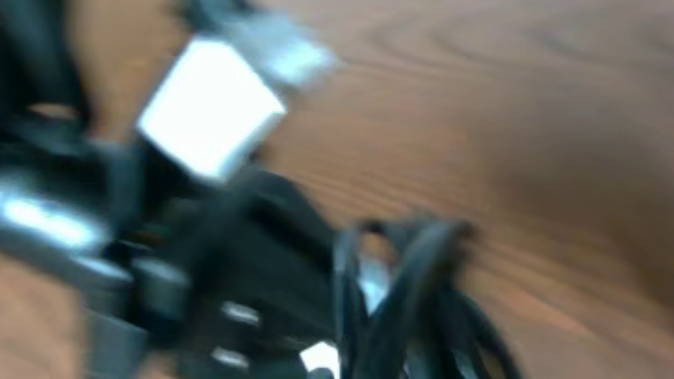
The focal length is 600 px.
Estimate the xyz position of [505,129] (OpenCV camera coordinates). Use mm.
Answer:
(138, -49, 493)

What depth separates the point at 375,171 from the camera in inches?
21.81

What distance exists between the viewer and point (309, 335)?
0.20 meters

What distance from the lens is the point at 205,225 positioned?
0.19 m

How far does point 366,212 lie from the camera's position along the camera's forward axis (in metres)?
0.53

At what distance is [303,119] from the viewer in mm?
663

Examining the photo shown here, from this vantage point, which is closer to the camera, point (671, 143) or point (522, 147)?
point (671, 143)

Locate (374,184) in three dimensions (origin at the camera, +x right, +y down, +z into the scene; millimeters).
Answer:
(34, -4, 545)

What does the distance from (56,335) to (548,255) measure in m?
0.58

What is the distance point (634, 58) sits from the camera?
0.46m

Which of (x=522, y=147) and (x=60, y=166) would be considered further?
(x=522, y=147)

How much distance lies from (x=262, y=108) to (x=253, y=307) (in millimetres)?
67

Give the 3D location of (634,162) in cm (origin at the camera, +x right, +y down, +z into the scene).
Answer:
(20.4, -1.8, 41.2)

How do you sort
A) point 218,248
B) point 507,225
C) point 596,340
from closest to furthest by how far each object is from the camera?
1. point 218,248
2. point 596,340
3. point 507,225

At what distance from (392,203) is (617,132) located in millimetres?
185

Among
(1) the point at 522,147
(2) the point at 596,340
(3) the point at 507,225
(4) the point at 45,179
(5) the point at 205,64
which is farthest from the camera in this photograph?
(1) the point at 522,147

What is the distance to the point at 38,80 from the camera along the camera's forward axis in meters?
0.20

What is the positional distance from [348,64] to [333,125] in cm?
8.8

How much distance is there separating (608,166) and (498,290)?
0.12m

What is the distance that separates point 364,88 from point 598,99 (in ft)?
0.81

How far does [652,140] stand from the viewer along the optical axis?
413 millimetres

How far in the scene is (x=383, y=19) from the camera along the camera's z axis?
68.2 centimetres
